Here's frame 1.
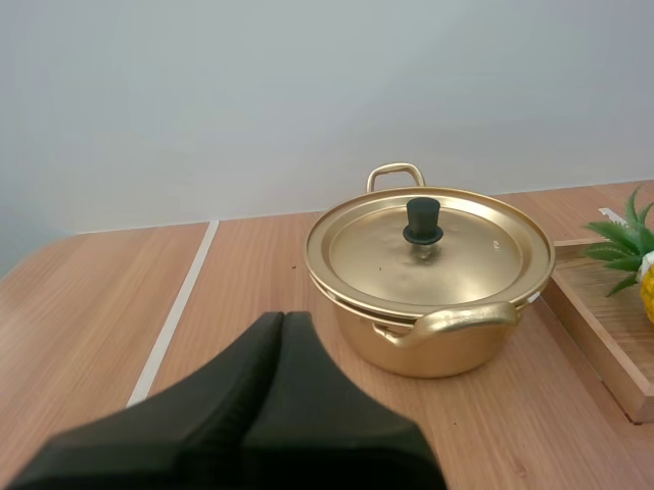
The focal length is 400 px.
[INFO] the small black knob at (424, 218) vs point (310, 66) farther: point (310, 66)
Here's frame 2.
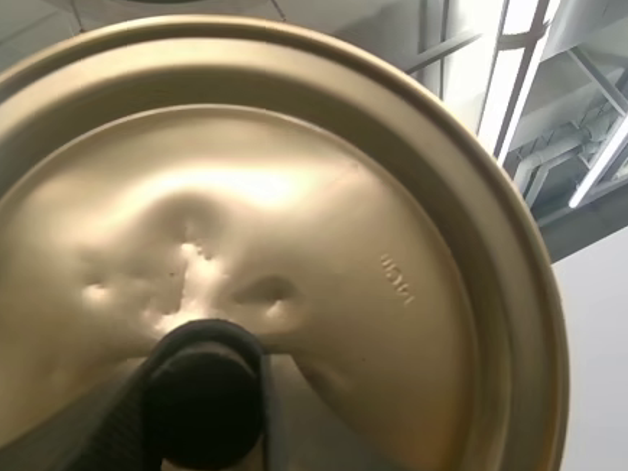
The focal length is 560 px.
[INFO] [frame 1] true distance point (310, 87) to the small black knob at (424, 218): 231 millimeters
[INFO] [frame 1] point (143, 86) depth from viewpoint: 418 millimeters
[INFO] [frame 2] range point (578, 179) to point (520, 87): 3279 millimeters
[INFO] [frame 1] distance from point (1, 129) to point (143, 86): 175 millimeters
